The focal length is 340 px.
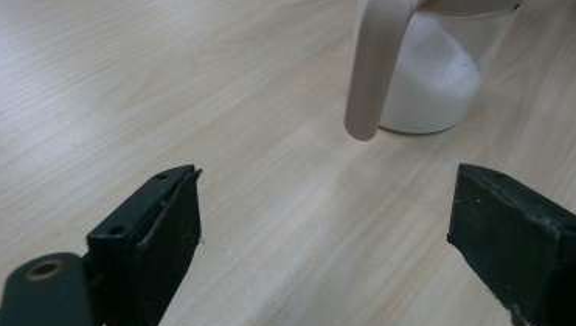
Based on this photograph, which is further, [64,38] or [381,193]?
[64,38]

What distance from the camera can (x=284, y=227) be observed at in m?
0.165

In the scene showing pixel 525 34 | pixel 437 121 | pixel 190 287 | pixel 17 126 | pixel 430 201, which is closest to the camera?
pixel 190 287

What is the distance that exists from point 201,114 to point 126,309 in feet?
0.536

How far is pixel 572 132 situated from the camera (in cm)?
19.8

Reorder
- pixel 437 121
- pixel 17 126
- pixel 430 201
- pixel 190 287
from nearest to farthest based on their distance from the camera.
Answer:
pixel 190 287 < pixel 430 201 < pixel 437 121 < pixel 17 126

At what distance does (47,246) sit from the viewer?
16.2 cm

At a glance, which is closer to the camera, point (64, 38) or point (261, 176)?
point (261, 176)

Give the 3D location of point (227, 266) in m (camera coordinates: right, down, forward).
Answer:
(-0.027, 0.047, 0.154)

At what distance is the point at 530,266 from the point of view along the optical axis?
66mm

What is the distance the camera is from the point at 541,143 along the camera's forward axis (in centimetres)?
19.4

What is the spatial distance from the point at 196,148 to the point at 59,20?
211 millimetres

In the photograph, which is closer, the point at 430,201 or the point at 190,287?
the point at 190,287

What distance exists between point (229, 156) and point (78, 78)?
0.139 metres

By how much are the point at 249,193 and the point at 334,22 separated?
0.606ft

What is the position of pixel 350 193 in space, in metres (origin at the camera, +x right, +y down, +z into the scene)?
(0.033, 0.016, 0.176)

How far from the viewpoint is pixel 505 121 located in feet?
0.674

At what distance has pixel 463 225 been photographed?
88mm

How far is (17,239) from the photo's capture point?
0.541 ft

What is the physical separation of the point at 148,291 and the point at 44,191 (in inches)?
5.99

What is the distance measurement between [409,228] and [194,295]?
0.338ft

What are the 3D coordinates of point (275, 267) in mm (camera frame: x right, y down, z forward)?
(-5, 47, 152)

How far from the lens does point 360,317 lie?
5.42 inches
